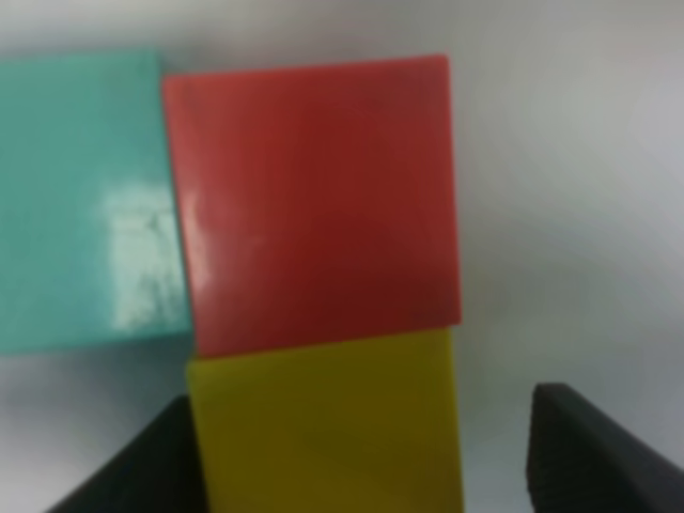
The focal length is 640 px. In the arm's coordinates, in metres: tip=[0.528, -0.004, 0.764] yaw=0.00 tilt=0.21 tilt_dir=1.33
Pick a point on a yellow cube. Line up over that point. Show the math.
Yellow cube: at (326, 422)
Spot straight below the gripper: (364, 425)
Offset right in the image ≈ -0.008 m
Offset up in the image ≈ 0.009 m
Image right, in the arm's axes = (cos(yaw), sin(yaw)) = (cos(0.00), sin(0.00)) = (1.000, 0.000)
Image up, in the arm's axes = (-sin(yaw), cos(yaw)) = (0.000, 1.000)
Move = offset right × image right + offset up × image up = -0.008 × (1.000, 0.000) + 0.009 × (0.000, 1.000) = (-0.008, 0.009) m
New position = tip + move = (0.528, -0.004) + (-0.008, 0.009) = (0.520, 0.005) m
Distance to move = √((-0.008)² + 0.009²) = 0.012 m
Lined up already (within 0.02 m)? 0.012 < 0.02, so yes
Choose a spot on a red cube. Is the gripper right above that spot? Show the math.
Red cube: at (315, 197)
Spot straight below the gripper: (364, 425)
Offset right in the image ≈ -0.009 m
Offset up in the image ≈ 0.044 m
Image right, in the arm's axes = (cos(yaw), sin(yaw)) = (cos(0.00), sin(0.00)) = (1.000, 0.000)
Image up, in the arm's axes = (-sin(yaw), cos(yaw)) = (0.000, 1.000)
Move = offset right × image right + offset up × image up = -0.009 × (1.000, 0.000) + 0.044 × (0.000, 1.000) = (-0.009, 0.044) m
New position = tip + move = (0.528, -0.004) + (-0.009, 0.044) = (0.519, 0.040) m
Distance to move = √((-0.009)² + 0.044²) = 0.045 m
Lined up (within 0.02 m)? 0.045 ≥ 0.02, so no
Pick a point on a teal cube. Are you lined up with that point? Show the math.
Teal cube: at (87, 197)
Spot straight below the gripper: (364, 425)
Offset right in the image ≈ -0.043 m
Offset up in the image ≈ 0.044 m
Image right, in the arm's axes = (cos(yaw), sin(yaw)) = (cos(0.00), sin(0.00)) = (1.000, 0.000)
Image up, in the arm's axes = (-sin(yaw), cos(yaw)) = (0.000, 1.000)
Move = offset right × image right + offset up × image up = -0.043 × (1.000, 0.000) + 0.044 × (0.000, 1.000) = (-0.043, 0.044) m
New position = tip + move = (0.528, -0.004) + (-0.043, 0.044) = (0.485, 0.040) m
Distance to move = √((-0.043)² + 0.044²) = 0.062 m
Lined up (within 0.02 m)? 0.062 ≥ 0.02, so no
